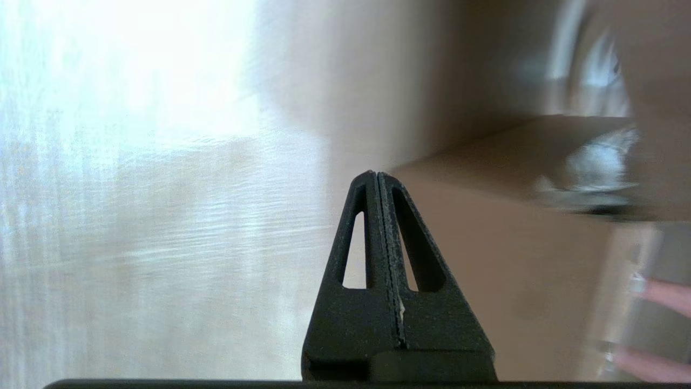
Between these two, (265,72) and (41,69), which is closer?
(41,69)

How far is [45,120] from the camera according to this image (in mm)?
115

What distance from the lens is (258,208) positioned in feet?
0.619

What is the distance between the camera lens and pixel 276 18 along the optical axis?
170 mm

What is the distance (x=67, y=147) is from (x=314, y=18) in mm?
130

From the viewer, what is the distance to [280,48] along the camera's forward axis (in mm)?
176

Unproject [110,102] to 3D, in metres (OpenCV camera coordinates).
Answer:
(-0.087, -0.035, 0.128)

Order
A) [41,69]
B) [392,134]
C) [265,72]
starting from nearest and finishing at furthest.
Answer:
[41,69], [265,72], [392,134]

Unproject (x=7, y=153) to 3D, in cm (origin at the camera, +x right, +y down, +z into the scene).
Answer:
(-10.7, -1.5, 11.0)

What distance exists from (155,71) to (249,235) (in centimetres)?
9.0

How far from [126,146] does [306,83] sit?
96mm

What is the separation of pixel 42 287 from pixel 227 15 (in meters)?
0.129

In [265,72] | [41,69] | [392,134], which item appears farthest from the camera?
[392,134]

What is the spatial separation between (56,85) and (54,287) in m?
0.072

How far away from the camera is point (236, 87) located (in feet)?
0.538

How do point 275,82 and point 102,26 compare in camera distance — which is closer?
point 102,26

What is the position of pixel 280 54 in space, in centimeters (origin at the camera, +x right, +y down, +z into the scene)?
(-3.3, -7.3, 17.7)

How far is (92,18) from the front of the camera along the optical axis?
11.9 centimetres

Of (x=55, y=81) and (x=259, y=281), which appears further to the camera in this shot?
(x=259, y=281)

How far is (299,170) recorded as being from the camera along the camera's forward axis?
0.204 metres

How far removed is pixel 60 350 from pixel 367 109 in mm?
194

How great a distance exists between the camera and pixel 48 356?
131 mm

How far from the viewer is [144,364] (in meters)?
0.159
